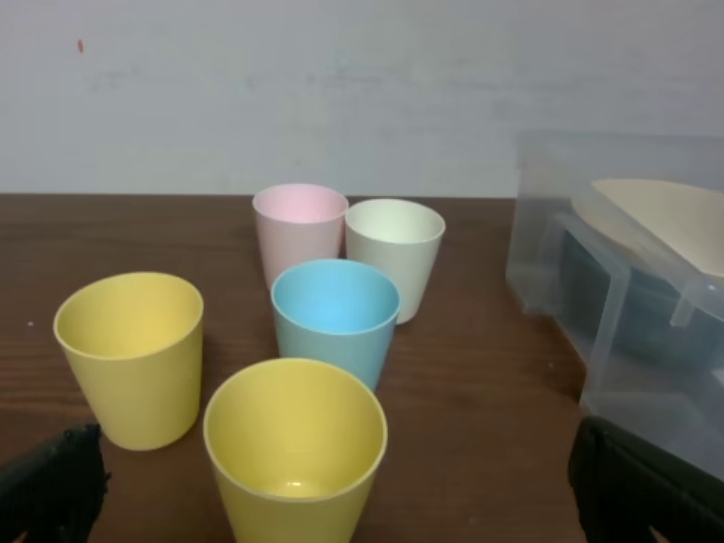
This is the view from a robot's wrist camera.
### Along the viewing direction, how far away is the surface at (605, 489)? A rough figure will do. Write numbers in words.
three inches

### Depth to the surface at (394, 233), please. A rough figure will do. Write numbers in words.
sixteen inches

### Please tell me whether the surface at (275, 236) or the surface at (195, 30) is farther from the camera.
the surface at (195, 30)

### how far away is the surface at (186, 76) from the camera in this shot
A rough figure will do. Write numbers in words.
twenty inches

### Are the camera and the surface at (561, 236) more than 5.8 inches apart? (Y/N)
Y

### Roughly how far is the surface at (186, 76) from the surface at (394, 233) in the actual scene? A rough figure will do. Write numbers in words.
twelve inches

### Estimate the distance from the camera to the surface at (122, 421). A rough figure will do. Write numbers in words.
ten inches

